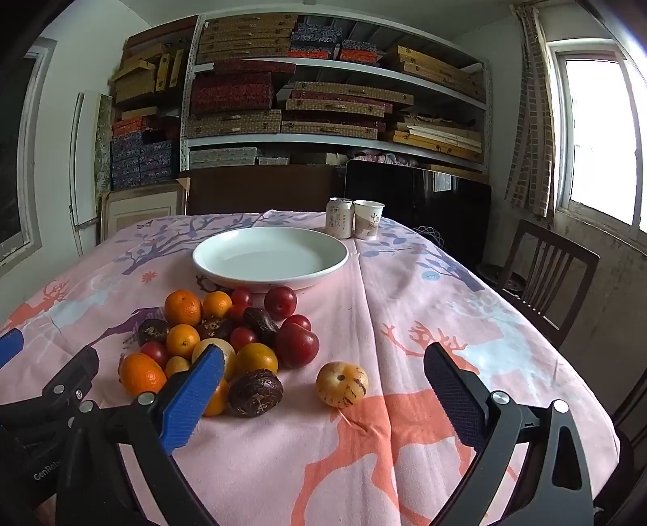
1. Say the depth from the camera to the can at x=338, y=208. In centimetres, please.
53.9 centimetres.
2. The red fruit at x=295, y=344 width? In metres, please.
0.038 metres or so.
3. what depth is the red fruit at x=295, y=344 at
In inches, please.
The depth is 8.1 inches.
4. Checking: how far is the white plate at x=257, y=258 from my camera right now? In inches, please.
It's about 16.8 inches away.
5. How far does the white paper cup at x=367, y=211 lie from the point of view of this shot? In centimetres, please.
About 53.6 centimetres.
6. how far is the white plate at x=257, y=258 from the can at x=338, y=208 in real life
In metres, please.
Best guess: 0.219 metres.
